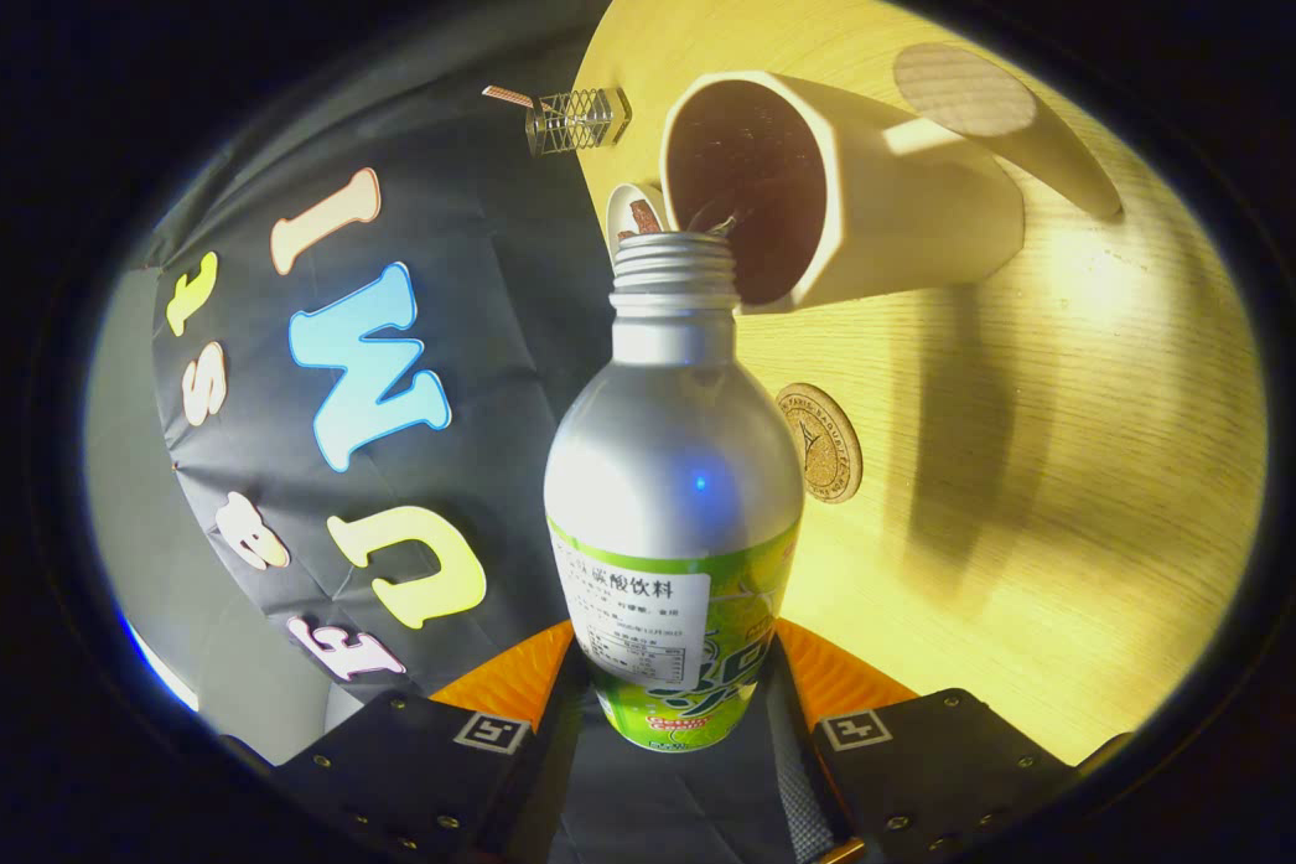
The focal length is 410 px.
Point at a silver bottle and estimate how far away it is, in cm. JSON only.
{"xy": [673, 475], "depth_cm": 7.6}
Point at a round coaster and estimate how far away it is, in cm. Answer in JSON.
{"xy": [817, 419], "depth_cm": 27.3}
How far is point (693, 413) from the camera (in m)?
0.079
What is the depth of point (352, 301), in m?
0.475
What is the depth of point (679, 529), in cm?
7.6
